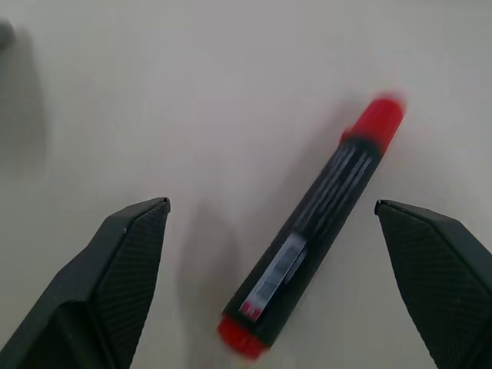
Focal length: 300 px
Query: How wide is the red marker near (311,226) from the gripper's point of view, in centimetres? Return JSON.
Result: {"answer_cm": 1.8}
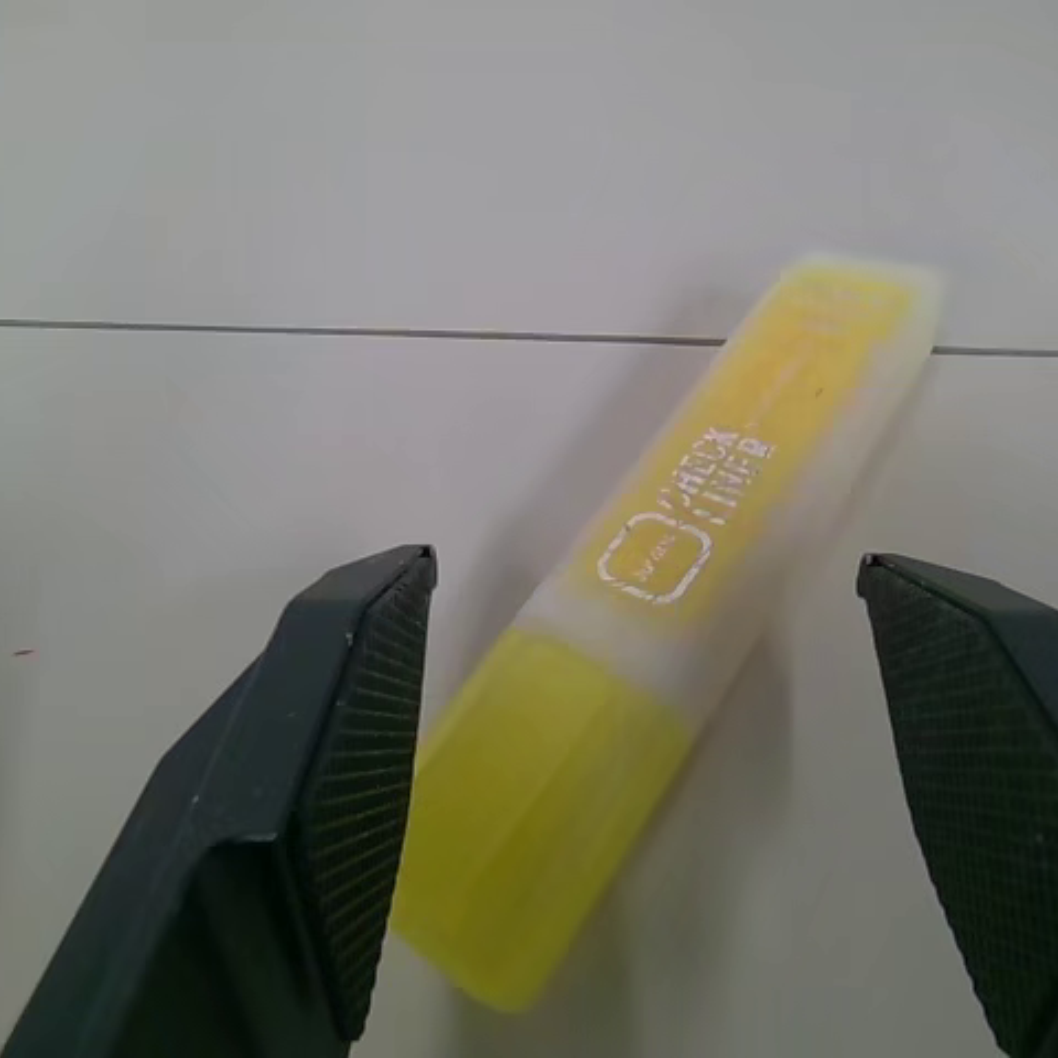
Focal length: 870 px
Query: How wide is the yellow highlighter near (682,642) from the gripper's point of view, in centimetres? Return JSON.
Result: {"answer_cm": 2.7}
